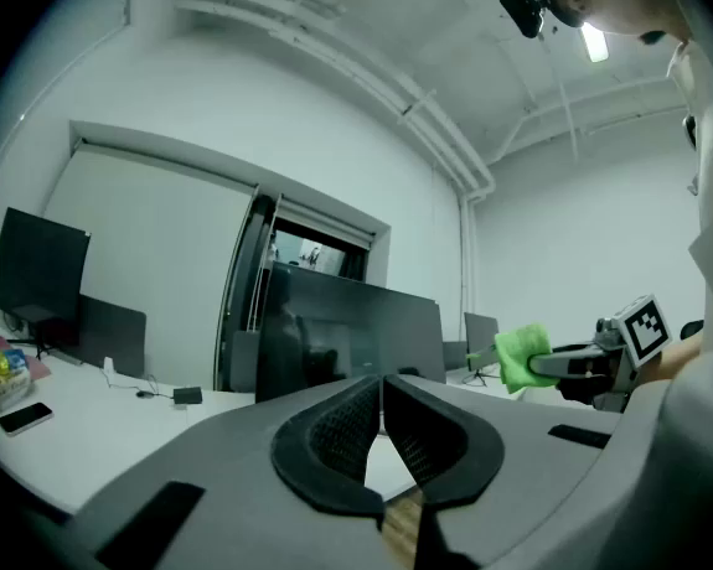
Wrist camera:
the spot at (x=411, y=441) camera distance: 7.9 centimeters
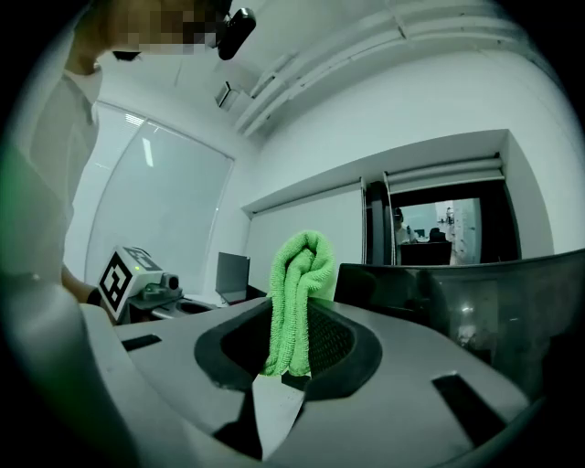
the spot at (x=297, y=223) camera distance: 106.9 centimeters
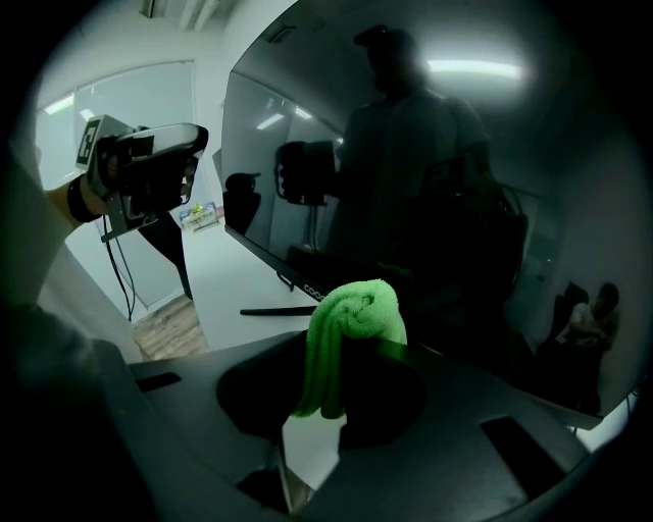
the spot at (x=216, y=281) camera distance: 34.4 centimeters
